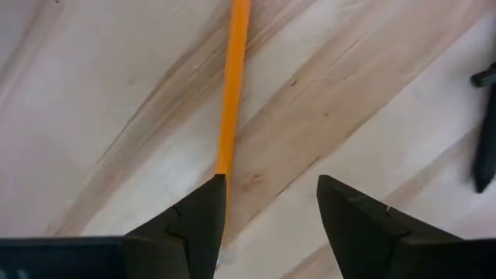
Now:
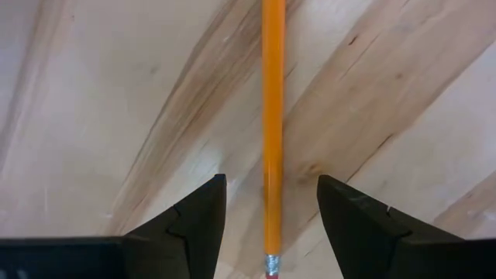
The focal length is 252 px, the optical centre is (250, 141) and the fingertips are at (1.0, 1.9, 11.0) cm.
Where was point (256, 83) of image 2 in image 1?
[216, 104]
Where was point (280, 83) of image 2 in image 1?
[236, 107]
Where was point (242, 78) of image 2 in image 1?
[205, 100]
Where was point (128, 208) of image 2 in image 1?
[91, 195]
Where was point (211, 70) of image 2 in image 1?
[180, 90]
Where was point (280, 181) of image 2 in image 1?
[230, 185]
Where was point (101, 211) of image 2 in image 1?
[64, 196]
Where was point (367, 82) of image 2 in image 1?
[303, 115]
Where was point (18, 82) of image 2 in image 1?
[4, 69]
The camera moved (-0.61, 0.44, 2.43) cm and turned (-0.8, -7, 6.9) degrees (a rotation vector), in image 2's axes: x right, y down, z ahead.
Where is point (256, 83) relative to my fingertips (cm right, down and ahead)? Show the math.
In image 1: (216, 104)
Lens distortion: small
Without the rotation = (216, 104) rotated by (0.8, 7, -6.9) degrees = (243, 103)
Disparity in y = 103 - 83 = 20 px
Pixels from centre = 103 - 141 = -38 px
Depth = (focal length · move down - pixels from centre · move ahead) / disparity = (252 · 0.44 - (-38) · 2.43) / 20 = (110.88 - (-92.34)) / 20 = 203.22 / 20 = 10.2 cm
Right of the camera = (x - centre x) · depth / focal length = (256 - 250) · 10.2 / 252 = 0.2 cm
Down from the camera = (y - centre y) · depth / focal length = (83 - 141) · 10.2 / 252 = -2.3 cm
Offset = (right, down, depth) - fingertips = (0.2, -2.3, 10.2) - (1.0, 1.9, 11.0) = (-0.8, -4.2, -0.8) cm
Is that point where the fingertips would close? no
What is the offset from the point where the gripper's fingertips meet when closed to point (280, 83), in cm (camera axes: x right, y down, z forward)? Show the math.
In image 1: (236, 107)
Lens distortion: small
Without the rotation = (236, 107) rotated by (0.8, 7, -6.9) degrees = (263, 104)
Disparity in y = 104 - 83 = 21 px
Pixels from centre = 104 - 141 = -37 px
Depth = (focal length · move down - pixels from centre · move ahead) / disparity = (252 · 0.44 - (-37) · 2.43) / 21 = (110.88 - (-89.91)) / 21 = 200.79 / 21 = 9.6 cm
Right of the camera = (x - centre x) · depth / focal length = (280 - 250) · 9.6 / 252 = 1.1 cm
Down from the camera = (y - centre y) · depth / focal length = (83 - 141) · 9.6 / 252 = -2.2 cm
Offset = (right, down, depth) - fingertips = (1.1, -2.2, 9.6) - (1.0, 1.9, 11.0) = (0.1, -4.1, -1.4) cm
Is that point where the fingertips would close? no
